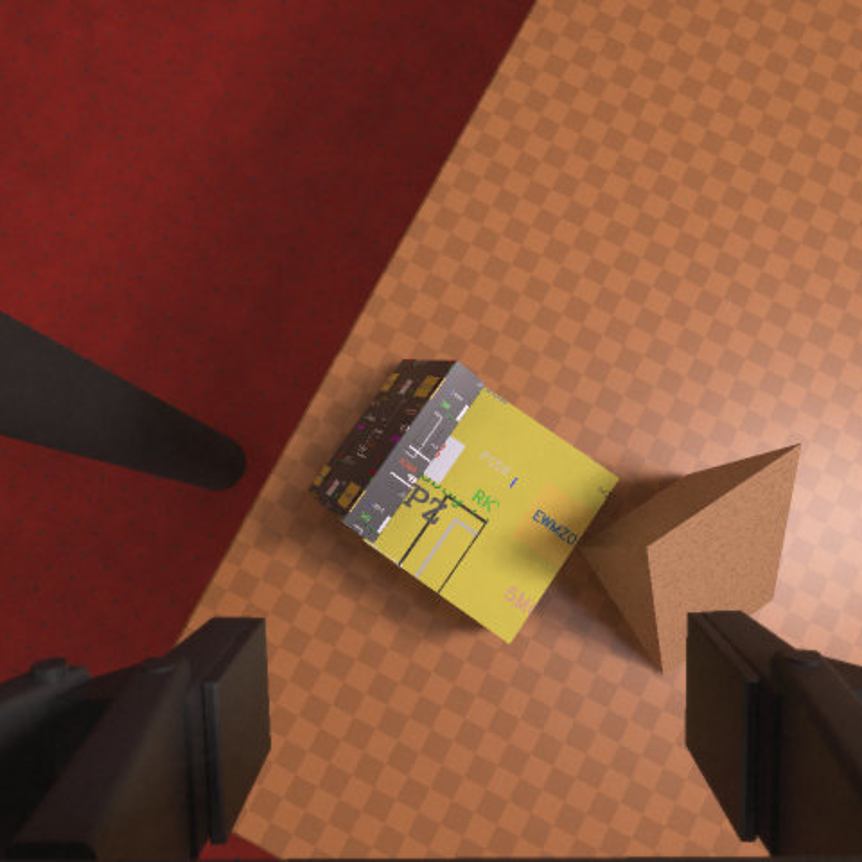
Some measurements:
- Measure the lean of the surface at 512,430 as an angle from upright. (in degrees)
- Roughly 90 deg
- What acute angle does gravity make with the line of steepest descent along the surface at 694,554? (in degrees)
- Roughly 32 deg
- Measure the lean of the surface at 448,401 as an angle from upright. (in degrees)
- Roughly 66 deg
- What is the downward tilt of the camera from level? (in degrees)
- Roughly 81 deg
